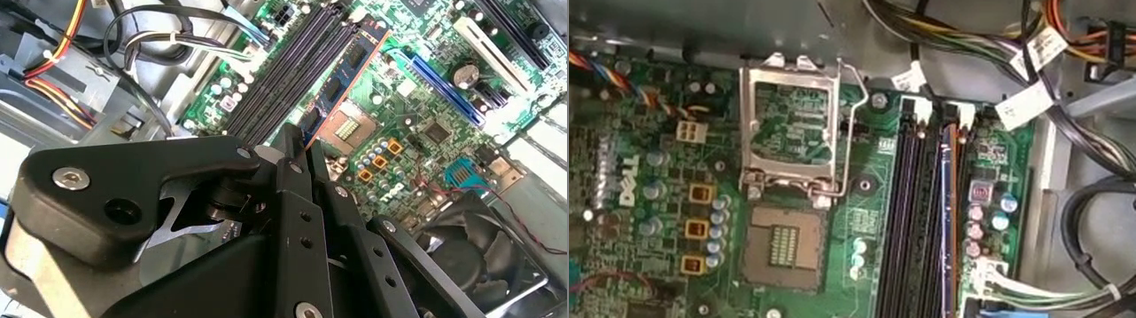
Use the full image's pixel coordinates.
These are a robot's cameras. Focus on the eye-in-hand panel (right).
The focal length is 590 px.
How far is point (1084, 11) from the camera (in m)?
0.28
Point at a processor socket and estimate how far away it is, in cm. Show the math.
Location: (787, 241)
Edge pixels: (746, 243), (825, 251)
Apparent size = sqrt((825 - 746)^2 + (251 - 243)^2) = 79 px
Actual size: about 4.0 cm
Distance from the camera = focal length * actual size / apparent size = 590 * 4.0 / 79 = 29.9 cm
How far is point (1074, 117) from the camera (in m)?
0.28
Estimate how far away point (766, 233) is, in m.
0.30
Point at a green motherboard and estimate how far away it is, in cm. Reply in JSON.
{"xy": [791, 280], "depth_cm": 30.2}
